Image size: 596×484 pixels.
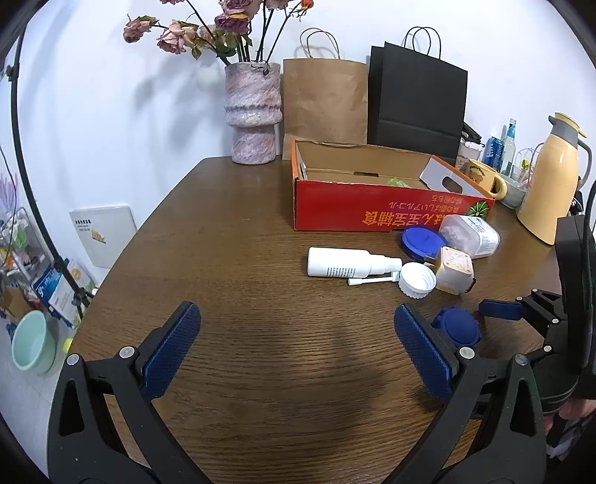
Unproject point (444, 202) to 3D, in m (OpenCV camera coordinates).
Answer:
(0.202, -0.046, 0.265)

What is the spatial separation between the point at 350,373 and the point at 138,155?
0.76 meters

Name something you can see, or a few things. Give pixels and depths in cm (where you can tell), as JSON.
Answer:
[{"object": "red cardboard box", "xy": [372, 208], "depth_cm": 27.0}, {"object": "dried roses", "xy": [209, 26]}]

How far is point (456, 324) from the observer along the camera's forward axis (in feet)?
0.51

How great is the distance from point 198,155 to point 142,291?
1.629 ft

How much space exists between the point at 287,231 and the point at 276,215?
0.137 ft

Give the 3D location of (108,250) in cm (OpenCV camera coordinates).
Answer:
(-82.2, 6.3, 75.7)

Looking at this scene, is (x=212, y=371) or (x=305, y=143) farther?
(x=305, y=143)

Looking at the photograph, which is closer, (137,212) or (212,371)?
(212,371)

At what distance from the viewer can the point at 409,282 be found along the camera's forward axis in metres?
0.20

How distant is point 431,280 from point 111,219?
3.229ft

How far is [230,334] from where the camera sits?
0.17m

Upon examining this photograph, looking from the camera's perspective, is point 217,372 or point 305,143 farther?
point 305,143

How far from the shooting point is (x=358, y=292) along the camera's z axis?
0.21 meters

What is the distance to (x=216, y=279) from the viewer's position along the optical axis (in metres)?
0.22

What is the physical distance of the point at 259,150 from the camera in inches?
19.12

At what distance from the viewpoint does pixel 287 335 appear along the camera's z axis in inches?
6.80

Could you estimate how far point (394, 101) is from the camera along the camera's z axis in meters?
0.42
